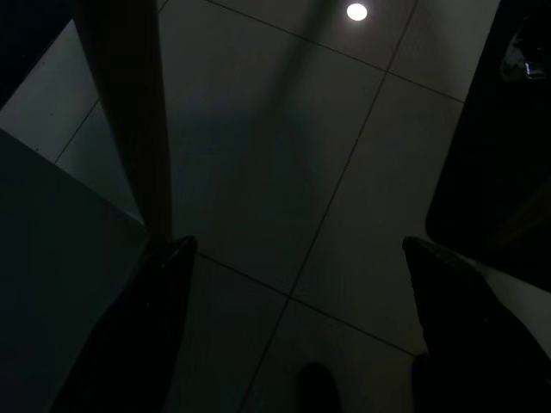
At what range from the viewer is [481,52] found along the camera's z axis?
0.846m

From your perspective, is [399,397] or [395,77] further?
[395,77]

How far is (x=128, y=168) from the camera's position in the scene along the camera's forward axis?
376 mm

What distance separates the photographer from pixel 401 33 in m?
0.868

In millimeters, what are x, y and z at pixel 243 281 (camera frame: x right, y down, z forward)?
(-66, 150, 696)

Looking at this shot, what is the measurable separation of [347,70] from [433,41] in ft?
0.774

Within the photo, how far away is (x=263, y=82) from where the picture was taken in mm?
839

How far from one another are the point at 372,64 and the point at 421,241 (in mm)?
844

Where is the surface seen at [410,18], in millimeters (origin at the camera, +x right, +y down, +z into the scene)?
(346, -486, 877)

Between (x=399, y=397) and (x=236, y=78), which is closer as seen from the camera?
(x=399, y=397)

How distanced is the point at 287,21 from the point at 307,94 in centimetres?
21.0

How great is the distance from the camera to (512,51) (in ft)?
2.698

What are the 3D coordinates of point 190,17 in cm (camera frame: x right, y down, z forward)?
(-21.7, -48.4, 87.1)

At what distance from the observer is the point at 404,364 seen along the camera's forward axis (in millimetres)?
651

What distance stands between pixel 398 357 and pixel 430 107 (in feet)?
1.868

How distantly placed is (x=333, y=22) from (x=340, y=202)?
0.478m

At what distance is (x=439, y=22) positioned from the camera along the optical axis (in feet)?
2.866

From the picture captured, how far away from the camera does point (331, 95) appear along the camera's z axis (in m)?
0.832

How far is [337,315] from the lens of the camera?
0.677 m

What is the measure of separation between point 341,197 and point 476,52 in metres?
0.519
